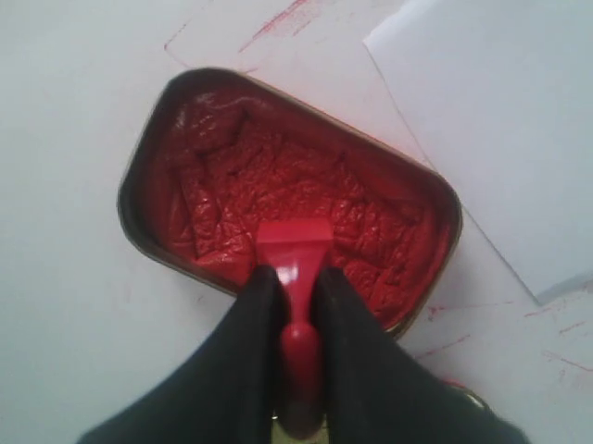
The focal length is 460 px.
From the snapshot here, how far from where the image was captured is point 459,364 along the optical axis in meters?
0.214

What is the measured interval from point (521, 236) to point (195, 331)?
15.4cm

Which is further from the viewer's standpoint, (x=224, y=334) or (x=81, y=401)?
(x=81, y=401)

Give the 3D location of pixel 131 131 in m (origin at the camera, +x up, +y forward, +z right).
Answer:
(0.030, 0.203, -0.073)

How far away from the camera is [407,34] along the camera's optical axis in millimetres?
198

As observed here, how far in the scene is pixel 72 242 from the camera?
20.9cm

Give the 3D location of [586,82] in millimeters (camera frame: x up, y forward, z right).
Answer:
(51, 199, 126)

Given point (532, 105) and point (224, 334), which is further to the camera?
point (532, 105)

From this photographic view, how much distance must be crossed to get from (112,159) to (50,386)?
111mm

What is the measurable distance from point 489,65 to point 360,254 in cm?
9.9

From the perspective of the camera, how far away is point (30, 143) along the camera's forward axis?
0.205m

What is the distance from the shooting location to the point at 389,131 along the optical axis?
0.664 ft

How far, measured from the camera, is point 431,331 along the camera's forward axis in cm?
21.2

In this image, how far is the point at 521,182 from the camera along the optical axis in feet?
0.669

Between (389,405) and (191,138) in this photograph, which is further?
(191,138)

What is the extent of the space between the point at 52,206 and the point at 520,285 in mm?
215

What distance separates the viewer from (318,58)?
0.655 ft
